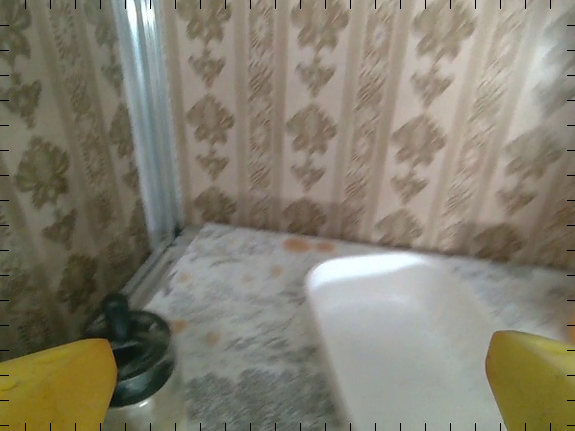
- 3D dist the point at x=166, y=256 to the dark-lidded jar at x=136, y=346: 30.4cm
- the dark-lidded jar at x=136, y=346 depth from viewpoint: 24.2cm
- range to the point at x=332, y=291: 44.0cm
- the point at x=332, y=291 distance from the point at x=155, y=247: 29.4cm
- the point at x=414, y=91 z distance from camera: 45.8cm
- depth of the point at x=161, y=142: 52.8cm
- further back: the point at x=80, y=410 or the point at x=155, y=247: the point at x=155, y=247
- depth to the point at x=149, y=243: 58.5cm
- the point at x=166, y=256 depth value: 53.5cm
